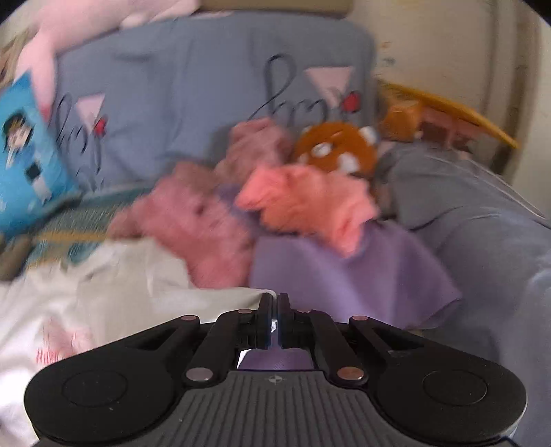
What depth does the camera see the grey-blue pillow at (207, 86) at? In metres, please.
0.477 metres, roughly.
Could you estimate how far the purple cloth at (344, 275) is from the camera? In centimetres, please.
I'd say 25.2 centimetres.
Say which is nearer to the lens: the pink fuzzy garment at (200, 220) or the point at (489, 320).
I'd say the point at (489, 320).
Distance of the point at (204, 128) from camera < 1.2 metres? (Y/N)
Y
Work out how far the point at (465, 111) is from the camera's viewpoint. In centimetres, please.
I'd estimate 35.8 centimetres.
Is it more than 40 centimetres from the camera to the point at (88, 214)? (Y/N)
Y
